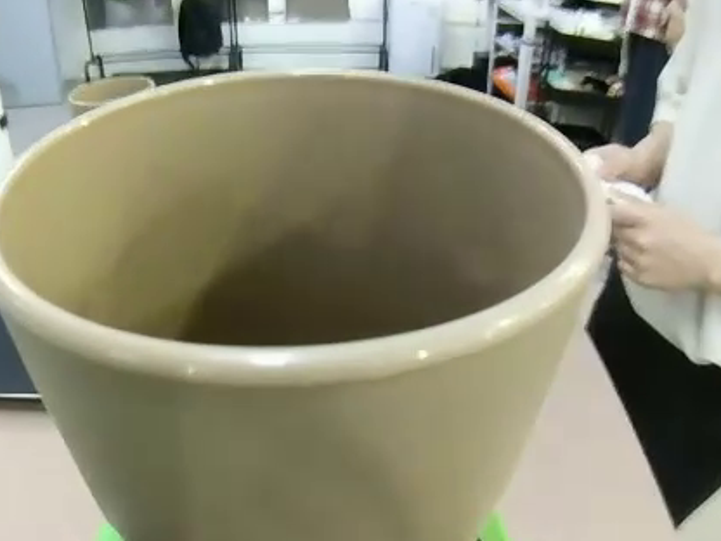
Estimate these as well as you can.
From where this photo was taken, how far away is the spot at (85, 273)? 9.9 centimeters
depth of the spot at (671, 505) 68.8 centimeters
I'd like the distance from the camera to the spot at (375, 262). 12.5 centimeters
What's the camera's distance to the spot at (446, 448)? 6.5 centimeters
Measure the straight-line distance from the spot at (671, 505) to the spot at (605, 323). 24.9 centimeters
For this image, determine the depth of the spot at (605, 323). 75.9 centimeters
From the spot at (345, 167), how far is the spot at (446, 448)? 6.7 centimeters
In this picture, how far from the camera is the spot at (418, 28)? 406.1 centimeters
